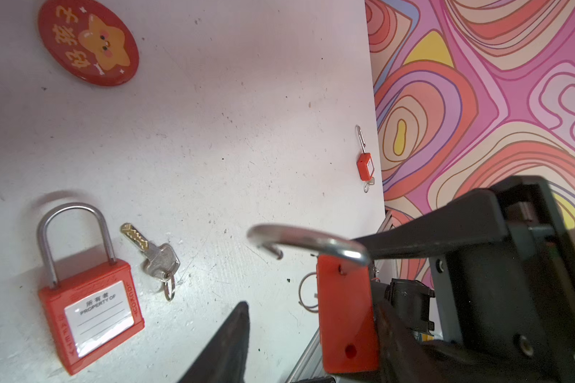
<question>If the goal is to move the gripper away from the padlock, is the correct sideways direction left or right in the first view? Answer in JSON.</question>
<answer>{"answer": "right"}</answer>
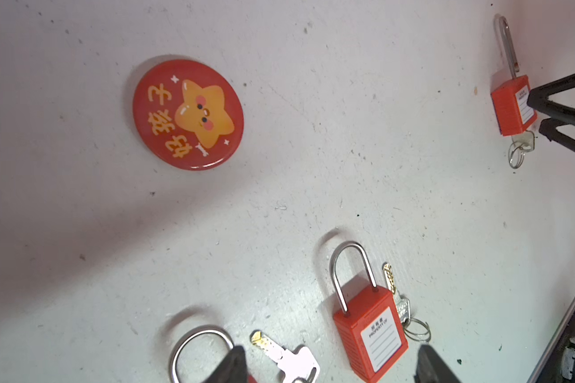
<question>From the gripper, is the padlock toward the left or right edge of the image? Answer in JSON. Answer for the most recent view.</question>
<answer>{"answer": "right"}</answer>
